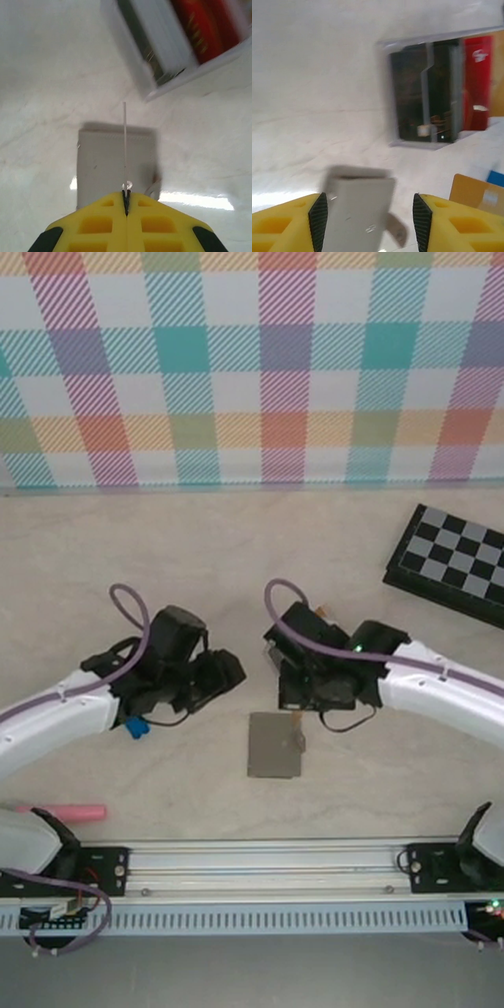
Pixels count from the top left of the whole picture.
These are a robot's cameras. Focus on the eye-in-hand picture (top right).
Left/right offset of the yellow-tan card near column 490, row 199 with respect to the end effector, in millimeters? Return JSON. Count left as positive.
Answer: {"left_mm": -87}
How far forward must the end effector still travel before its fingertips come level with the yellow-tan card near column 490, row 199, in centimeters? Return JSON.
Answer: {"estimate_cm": 4.1}
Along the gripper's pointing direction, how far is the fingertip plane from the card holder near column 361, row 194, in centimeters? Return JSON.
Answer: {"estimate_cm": 8.0}
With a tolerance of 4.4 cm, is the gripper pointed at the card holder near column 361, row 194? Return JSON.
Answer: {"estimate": false}
